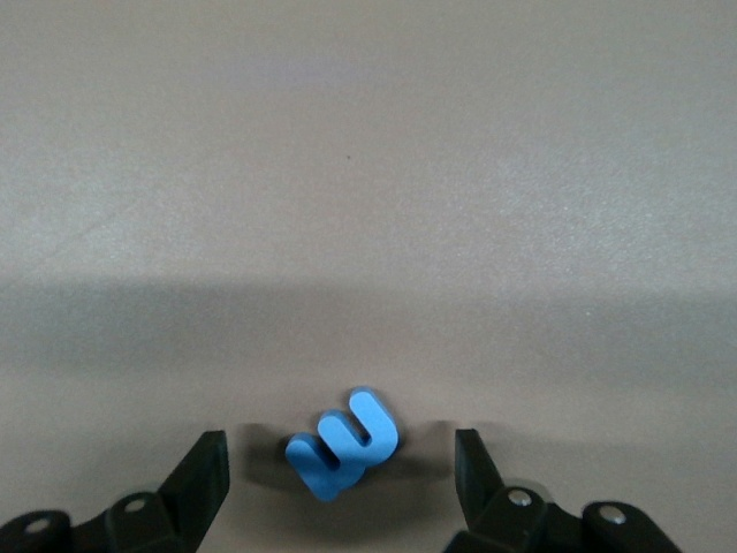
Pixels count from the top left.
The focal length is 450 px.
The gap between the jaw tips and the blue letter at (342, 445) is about one centimetre.
